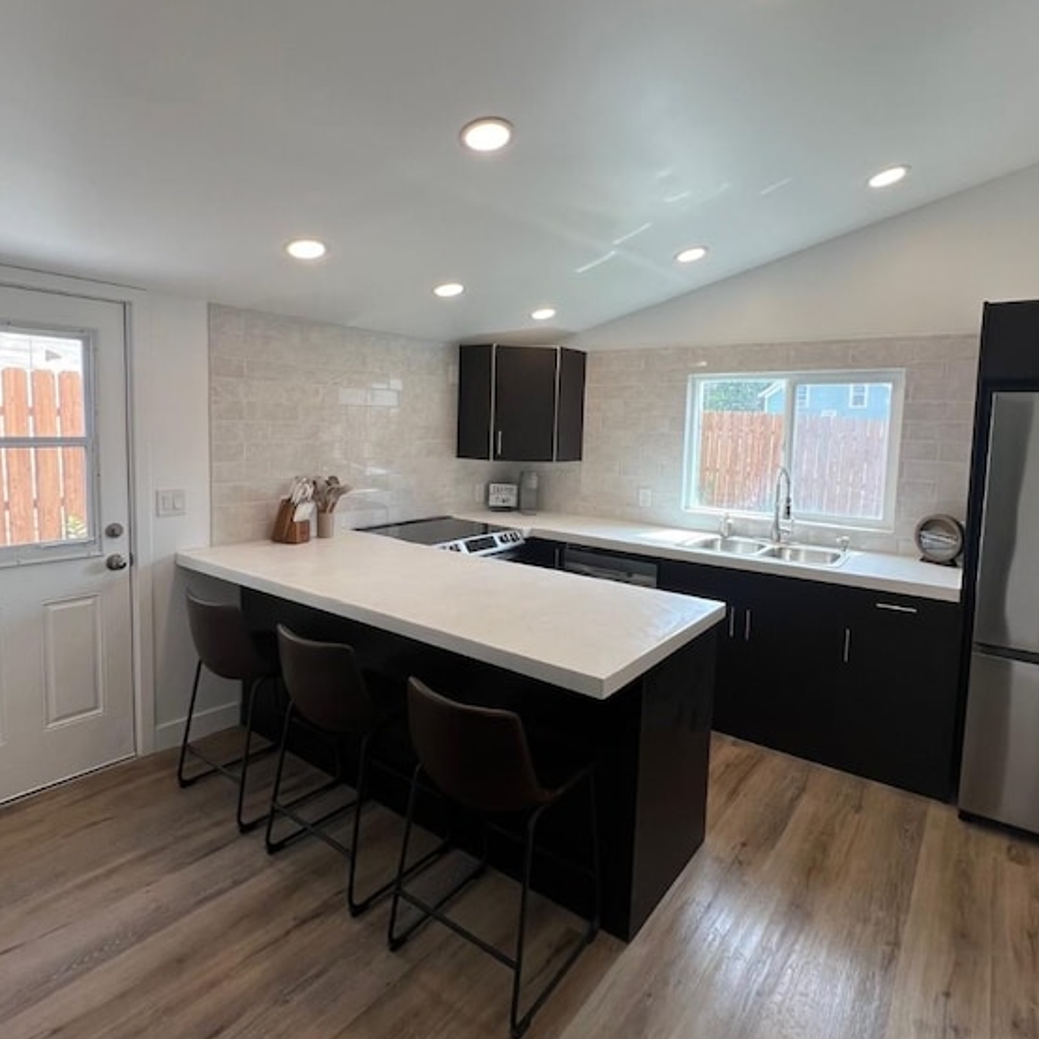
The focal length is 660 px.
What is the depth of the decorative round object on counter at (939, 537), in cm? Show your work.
Edge pixels: (939, 513), (939, 565)
Real size ≈ 23.7 cm
Size in the image = 565 - 513 = 52 px
Distance = focal length · real size / size in the image = 660 · 23.7 / 52 = 300.8 cm
